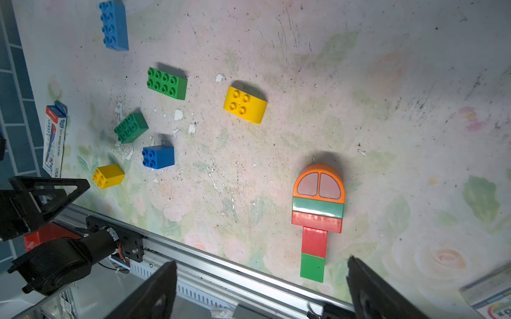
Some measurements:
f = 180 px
> Estimate the left/right move needed to align the gripper with the blue oblong brick seen at (112, 24). Measure in centimetres. Digits only. Count right as positive.
-25.5
> Is the blue oblong brick seen at (112, 24) higher or lower than the gripper's aim point in the wrist camera, and by what distance (centimetres)? Digits only. Positive means down.
-15.2
> What forward distance along the gripper's axis separates the fingertips from the blue oblong brick seen at (112, 24) (centimetres)? Digits only.
31.6
